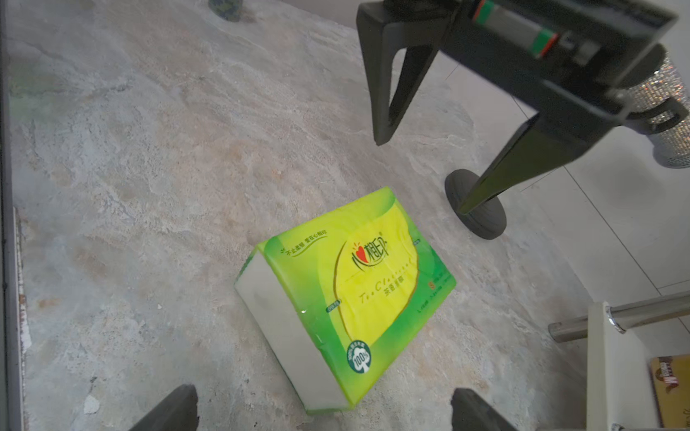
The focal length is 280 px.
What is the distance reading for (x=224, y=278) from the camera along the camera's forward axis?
195 mm

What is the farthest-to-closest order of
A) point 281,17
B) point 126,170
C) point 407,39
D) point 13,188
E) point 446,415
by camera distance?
point 281,17 → point 446,415 → point 126,170 → point 13,188 → point 407,39

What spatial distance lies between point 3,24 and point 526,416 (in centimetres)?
56.3

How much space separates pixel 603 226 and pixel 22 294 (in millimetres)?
749

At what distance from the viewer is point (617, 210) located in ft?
1.717

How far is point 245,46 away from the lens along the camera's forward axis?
367 mm

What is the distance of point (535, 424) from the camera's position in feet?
0.927

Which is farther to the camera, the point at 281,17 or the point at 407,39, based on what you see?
the point at 281,17

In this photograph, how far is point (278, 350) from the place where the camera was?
0.173 m

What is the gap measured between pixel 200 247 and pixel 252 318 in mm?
63

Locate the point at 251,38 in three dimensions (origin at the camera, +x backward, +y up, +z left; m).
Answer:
(-0.384, 0.219, 0.128)

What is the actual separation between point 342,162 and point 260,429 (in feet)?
0.867

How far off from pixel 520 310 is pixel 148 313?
0.419 metres

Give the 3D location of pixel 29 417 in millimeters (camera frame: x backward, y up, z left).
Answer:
(-112, -89, 150)

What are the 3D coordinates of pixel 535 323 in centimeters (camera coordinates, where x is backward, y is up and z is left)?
(-38.1, -13.5, -25.1)

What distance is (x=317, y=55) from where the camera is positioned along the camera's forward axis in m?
0.456

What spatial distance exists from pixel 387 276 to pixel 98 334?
0.579 feet

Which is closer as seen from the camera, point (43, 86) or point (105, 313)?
point (105, 313)

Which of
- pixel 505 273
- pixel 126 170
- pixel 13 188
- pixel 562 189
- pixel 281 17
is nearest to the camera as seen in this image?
pixel 13 188

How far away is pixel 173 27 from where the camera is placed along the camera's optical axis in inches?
12.36

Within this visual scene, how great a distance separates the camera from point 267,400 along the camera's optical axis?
169mm

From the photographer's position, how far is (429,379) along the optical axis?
244 mm
